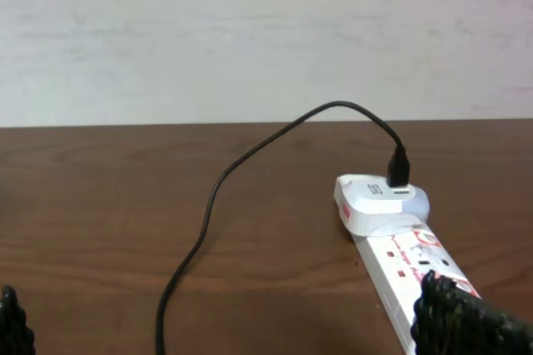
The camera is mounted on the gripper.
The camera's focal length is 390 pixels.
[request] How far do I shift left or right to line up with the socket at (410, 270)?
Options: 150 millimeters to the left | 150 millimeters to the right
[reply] 150 millimeters to the right
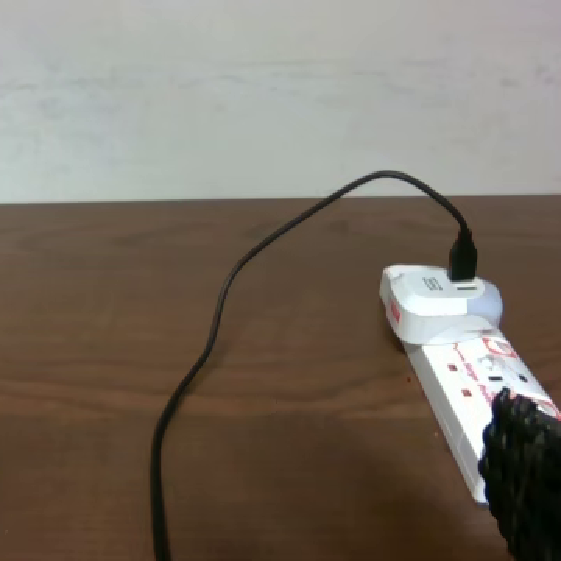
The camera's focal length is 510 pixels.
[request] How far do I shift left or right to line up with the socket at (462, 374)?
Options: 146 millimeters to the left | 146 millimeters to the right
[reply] 146 millimeters to the right
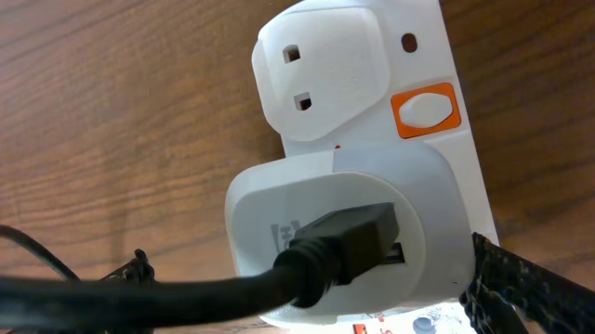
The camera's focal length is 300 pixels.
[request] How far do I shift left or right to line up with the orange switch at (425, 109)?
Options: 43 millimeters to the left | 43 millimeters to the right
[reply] 43 millimeters to the right
